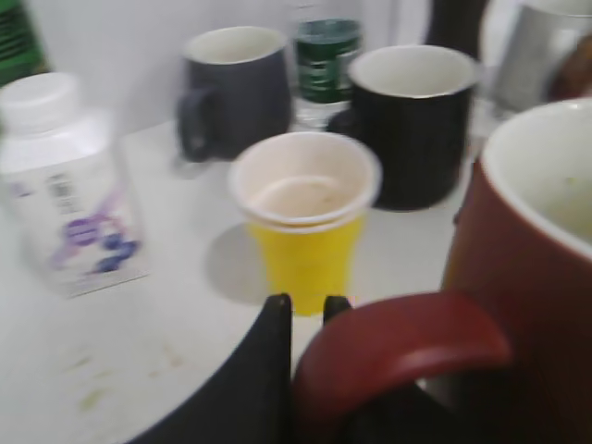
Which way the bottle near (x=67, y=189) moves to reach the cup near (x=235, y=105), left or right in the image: right.
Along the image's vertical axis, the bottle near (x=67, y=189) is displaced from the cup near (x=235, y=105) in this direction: down.
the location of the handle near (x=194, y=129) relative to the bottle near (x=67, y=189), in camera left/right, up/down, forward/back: 4.2 cm to the right, 5.0 cm up and 10.9 cm forward
